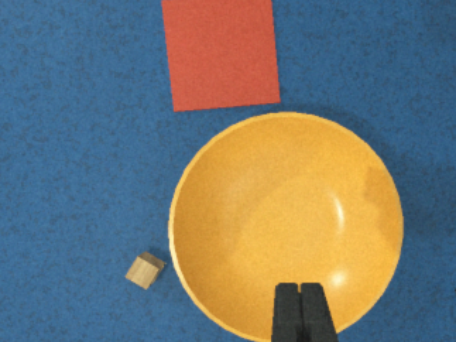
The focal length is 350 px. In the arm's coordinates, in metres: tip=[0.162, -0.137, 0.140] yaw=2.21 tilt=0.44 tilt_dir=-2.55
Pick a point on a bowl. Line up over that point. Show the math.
Bowl: pixel (284, 221)
Going straight down, the gripper lands at: (277, 235)
Error right in the image ≈ 0.006 m
Error up in the image ≈ 0.011 m
Image right, in the arm's axes = (cos(yaw), sin(yaw)) = (cos(2.21), sin(2.21)) = (-0.597, 0.803)
Image up, in the arm's axes = (-sin(yaw), cos(yaw)) = (-0.803, -0.597)
Move = error right × image right + error up × image up = 0.006 × (-0.597, 0.803) + 0.011 × (-0.803, -0.597) = (-0.012, -0.002) m
Target = tip + move = (0.162, -0.137) + (-0.012, -0.002) = (0.150, -0.139) m
Distance to move = √((-0.012)² + (-0.002)²) = 0.012 m
Lined up to begin with (within 0.02 m)? 0.012 < 0.02, so yes
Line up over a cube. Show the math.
Cube: pixel (144, 270)
Going straight down, the gripper lands at: (277, 235)
Error right in the image ≈ -0.100 m
Error up in the image ≈ -0.023 m
Image right, in the arm's axes = (cos(yaw), sin(yaw)) = (cos(2.21), sin(2.21)) = (-0.597, 0.803)
Image up, in the arm's axes = (-sin(yaw), cos(yaw)) = (-0.803, -0.597)
Move = error right × image right + error up × image up = -0.100 × (-0.597, 0.803) + (-0.023) × (-0.803, -0.597) = (0.078, -0.067) m
Target = tip + move = (0.162, -0.137) + (0.078, -0.067) = (0.240, -0.204) m
Distance to move = √(0.078² + (-0.067)²) = 0.103 m
Lined up to begin with (within 0.02 m)? 0.103 ≥ 0.02, so no
